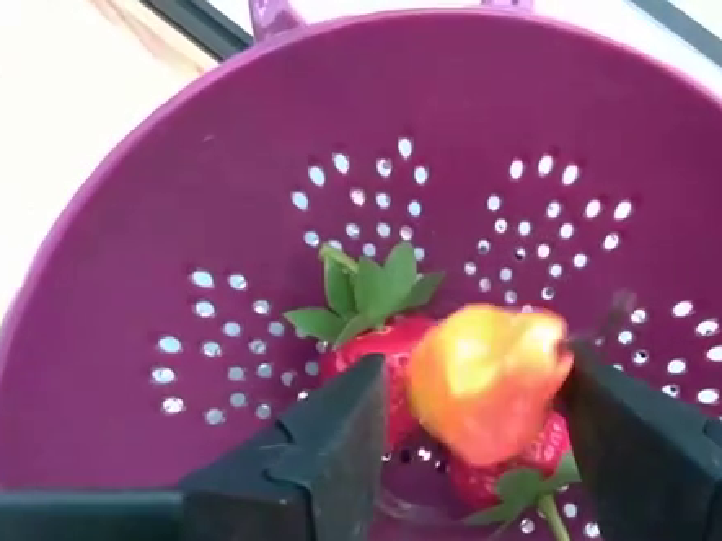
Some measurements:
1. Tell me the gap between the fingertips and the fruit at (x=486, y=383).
5 mm.
